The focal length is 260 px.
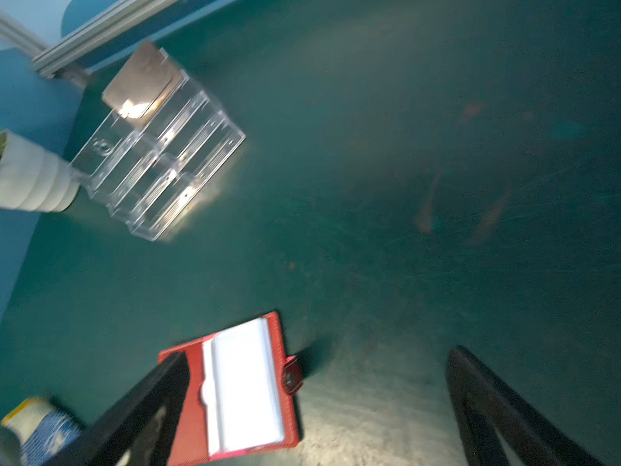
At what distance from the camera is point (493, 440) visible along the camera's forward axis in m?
0.082

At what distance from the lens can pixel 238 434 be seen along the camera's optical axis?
24.9cm

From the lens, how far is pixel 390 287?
230 millimetres

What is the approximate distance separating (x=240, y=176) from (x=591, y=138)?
33.2cm

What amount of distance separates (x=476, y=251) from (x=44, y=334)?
65.3cm

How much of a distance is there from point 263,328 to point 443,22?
13.71 inches

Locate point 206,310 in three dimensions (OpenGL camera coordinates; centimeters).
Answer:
(-12.3, -8.5, -30.9)

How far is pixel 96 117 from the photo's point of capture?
576 millimetres

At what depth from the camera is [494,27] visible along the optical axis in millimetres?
246

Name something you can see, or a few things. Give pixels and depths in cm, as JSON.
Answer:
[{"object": "wallet", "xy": [240, 386], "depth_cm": 26.0}]

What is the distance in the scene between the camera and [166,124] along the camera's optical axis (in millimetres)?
336

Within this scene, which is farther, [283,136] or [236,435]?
[283,136]

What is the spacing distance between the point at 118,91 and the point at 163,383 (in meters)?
0.352

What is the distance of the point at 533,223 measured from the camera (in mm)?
199

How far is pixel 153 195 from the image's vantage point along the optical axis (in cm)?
35.5

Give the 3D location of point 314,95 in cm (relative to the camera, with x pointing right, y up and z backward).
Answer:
(0.5, 15.9, -31.9)

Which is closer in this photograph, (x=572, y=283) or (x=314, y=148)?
(x=572, y=283)

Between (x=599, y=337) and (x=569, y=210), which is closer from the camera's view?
(x=599, y=337)
